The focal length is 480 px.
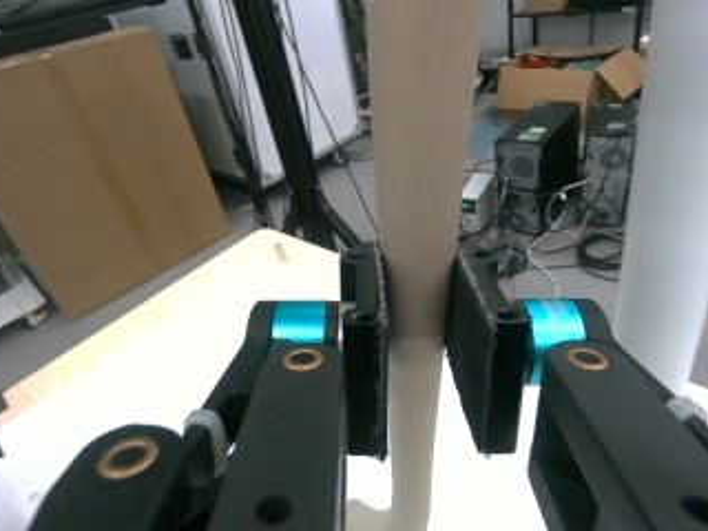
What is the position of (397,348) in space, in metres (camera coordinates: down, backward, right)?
(0.020, -0.117, 0.011)

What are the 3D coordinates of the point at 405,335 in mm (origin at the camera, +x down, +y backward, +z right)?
(16, -112, 12)

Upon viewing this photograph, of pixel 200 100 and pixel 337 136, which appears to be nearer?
pixel 200 100

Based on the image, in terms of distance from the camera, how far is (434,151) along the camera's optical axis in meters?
0.081

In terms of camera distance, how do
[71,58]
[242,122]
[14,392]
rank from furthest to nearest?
1. [71,58]
2. [242,122]
3. [14,392]

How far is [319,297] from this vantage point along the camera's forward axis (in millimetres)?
621

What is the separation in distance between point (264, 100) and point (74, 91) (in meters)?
0.714

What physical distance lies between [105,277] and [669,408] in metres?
2.078

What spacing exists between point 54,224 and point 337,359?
76.92 inches

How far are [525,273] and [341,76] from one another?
152.2cm

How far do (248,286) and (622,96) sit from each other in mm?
2246

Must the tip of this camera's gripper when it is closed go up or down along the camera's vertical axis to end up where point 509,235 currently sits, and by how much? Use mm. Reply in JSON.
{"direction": "up", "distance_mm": 120}

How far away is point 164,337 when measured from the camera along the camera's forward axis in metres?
0.618

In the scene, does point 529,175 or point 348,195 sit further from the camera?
point 348,195

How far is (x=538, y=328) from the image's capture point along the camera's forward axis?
80 mm

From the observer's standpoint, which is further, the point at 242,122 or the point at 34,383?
the point at 242,122

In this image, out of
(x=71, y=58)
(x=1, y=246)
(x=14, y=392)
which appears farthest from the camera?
(x=1, y=246)

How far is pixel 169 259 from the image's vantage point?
80.58 inches

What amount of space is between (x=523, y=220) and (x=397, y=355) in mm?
1772

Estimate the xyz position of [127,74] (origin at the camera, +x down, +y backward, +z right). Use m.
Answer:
(-0.685, -1.728, -0.810)

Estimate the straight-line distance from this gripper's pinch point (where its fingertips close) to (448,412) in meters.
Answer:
0.360

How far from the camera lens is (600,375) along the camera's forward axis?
0.064 metres

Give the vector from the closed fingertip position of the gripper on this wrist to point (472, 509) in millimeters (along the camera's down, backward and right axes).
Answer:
(179, -250, 79)

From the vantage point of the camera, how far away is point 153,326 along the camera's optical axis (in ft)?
2.114

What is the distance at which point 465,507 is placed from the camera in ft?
1.195

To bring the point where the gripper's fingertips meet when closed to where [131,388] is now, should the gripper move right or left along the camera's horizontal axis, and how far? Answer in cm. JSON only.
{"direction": "left", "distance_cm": 26.5}

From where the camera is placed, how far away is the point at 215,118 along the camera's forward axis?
2183mm
